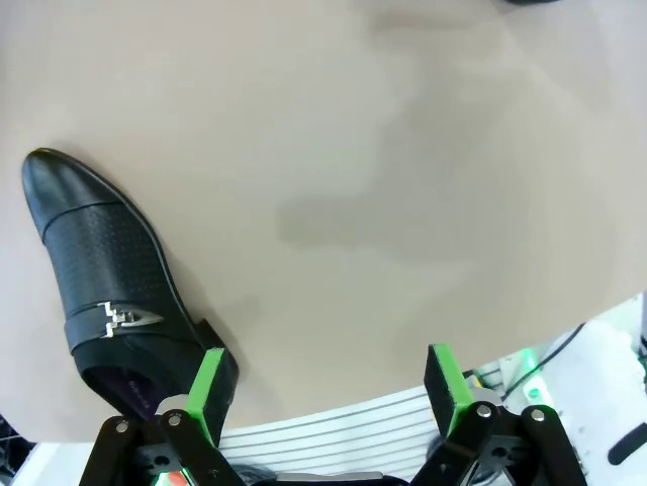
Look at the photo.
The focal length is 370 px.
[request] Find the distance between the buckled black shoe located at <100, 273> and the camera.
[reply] 8.7 in.
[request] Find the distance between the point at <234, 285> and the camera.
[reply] 11.0 in.
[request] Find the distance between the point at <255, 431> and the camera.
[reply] 22.3 in.
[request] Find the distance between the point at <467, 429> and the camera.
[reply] 3.3 in.
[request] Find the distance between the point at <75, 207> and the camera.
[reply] 8.8 in.
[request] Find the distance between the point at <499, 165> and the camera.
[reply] 8.7 in.
